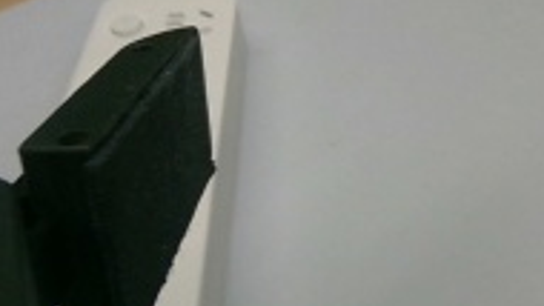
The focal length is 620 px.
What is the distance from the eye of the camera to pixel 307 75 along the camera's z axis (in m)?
0.315

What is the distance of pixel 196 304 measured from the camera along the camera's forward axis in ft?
0.669

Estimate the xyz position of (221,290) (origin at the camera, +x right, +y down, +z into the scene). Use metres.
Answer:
(-0.017, 0.049, 0.234)

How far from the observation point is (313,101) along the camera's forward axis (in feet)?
0.988

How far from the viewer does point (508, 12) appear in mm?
333

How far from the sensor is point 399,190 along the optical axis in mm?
259

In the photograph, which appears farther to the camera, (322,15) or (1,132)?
(322,15)

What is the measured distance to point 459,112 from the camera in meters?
0.285

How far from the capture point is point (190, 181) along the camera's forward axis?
0.105 meters

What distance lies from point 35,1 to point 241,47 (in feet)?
0.476

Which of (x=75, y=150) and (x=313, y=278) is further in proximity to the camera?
(x=313, y=278)

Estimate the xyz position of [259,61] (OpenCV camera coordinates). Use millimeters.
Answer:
(-6, -48, 326)

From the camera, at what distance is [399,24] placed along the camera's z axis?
0.335m

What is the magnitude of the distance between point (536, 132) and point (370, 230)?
9.3cm

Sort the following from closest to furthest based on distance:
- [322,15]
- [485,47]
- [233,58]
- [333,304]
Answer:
[333,304]
[233,58]
[485,47]
[322,15]

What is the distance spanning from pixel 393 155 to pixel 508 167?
5.0cm

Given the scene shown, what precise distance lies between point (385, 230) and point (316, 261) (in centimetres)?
3.0

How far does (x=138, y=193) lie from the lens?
0.287 feet

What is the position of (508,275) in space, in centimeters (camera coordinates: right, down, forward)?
(8.8, 4.6, 22.5)

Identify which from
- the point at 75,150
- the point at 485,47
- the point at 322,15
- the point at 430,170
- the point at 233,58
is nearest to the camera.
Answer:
the point at 75,150

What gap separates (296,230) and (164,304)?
0.066 meters

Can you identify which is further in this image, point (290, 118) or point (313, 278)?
point (290, 118)

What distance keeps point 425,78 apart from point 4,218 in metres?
0.255
